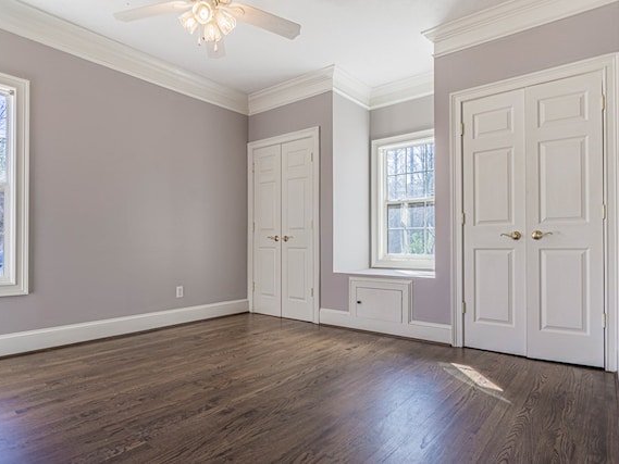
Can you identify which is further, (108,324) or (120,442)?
(108,324)

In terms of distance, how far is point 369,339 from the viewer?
3635mm

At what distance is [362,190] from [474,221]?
1700 mm

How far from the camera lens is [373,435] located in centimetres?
181

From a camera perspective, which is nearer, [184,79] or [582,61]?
[582,61]

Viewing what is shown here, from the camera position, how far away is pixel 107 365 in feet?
9.26

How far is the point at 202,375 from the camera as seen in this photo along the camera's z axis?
262 centimetres

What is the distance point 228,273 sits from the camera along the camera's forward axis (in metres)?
4.83

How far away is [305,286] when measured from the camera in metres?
4.50

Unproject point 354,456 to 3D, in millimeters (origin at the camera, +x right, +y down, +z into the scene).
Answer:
(185, 938, 1625)

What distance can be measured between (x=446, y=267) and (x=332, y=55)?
7.83 ft

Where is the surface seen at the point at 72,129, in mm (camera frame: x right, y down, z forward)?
(-2098, -904, 3422)

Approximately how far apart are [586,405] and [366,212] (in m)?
3.02

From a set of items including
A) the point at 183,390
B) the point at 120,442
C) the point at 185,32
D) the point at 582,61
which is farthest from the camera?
the point at 185,32

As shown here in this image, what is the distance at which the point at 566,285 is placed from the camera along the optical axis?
2871 millimetres

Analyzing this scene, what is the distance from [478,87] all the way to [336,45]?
4.51ft

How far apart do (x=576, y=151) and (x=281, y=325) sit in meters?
3.09

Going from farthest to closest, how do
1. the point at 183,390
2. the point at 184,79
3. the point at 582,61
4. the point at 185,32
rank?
the point at 184,79
the point at 185,32
the point at 582,61
the point at 183,390

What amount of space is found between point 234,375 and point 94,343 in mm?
1616

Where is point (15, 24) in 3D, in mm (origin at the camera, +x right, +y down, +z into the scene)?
(-2343, -1657, 3082)

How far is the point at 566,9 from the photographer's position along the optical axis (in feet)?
9.55

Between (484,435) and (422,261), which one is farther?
(422,261)

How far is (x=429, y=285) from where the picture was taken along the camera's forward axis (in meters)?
3.55
